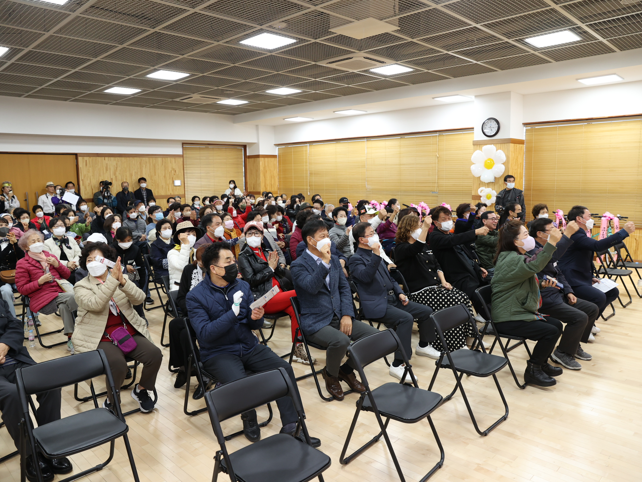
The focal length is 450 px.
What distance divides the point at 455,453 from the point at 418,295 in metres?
1.85

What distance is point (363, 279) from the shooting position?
12.9 ft

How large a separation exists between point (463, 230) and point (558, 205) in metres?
5.16

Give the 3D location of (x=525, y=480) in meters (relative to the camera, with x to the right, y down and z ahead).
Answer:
(1.22, 1.42, 2.70)

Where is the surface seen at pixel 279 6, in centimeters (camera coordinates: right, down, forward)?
(-47, -263, 506)

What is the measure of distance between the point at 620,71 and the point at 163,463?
873 cm

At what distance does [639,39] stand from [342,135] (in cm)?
795

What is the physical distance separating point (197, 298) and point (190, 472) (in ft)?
3.61

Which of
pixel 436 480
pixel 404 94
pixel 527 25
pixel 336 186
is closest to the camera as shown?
pixel 436 480

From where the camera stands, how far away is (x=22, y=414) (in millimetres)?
2338

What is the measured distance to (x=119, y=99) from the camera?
35.5ft

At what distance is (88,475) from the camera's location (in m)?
2.81

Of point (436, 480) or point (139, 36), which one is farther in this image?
point (139, 36)

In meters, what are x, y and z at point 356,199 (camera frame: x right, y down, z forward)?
(1.06, -1.26, 13.57)

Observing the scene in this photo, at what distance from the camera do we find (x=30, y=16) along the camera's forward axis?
17.2 ft

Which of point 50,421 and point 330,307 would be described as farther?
point 330,307

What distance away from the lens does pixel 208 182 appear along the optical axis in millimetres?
14716

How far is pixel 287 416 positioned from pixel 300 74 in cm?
697

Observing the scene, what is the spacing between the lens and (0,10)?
5006mm

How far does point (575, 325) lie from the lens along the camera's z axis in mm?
4105

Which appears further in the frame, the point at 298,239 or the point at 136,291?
the point at 298,239

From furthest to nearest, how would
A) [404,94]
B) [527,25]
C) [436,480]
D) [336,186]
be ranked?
[336,186] > [404,94] > [527,25] > [436,480]

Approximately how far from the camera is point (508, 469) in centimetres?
279
